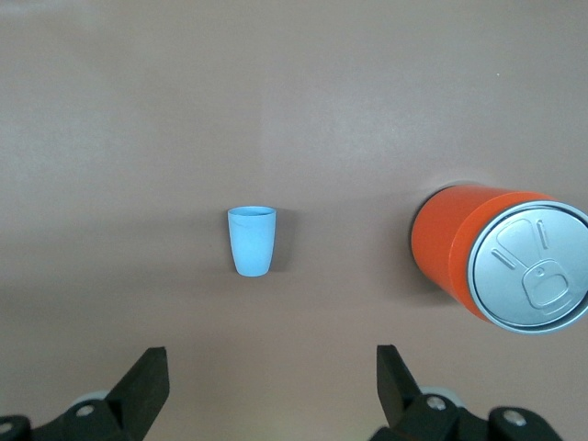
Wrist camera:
Input: does the spot at (96, 96) sit further than 100 cm away from the lens
Answer in JSON.
Output: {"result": false}
Input: Checking: how far is the light-blue cup from my camera right now? (in cm) Answer in JSON.
Output: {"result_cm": 55.9}
Input: Locate a big orange can with one point. Answer in JSON.
Output: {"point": [491, 263]}
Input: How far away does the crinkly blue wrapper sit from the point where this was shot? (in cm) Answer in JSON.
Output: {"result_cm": null}
Input: Where along the depth axis is the spot at (378, 315), counting from the camera? (in cm) Answer in JSON.
Output: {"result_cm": 64.5}
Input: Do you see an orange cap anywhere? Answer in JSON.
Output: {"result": false}
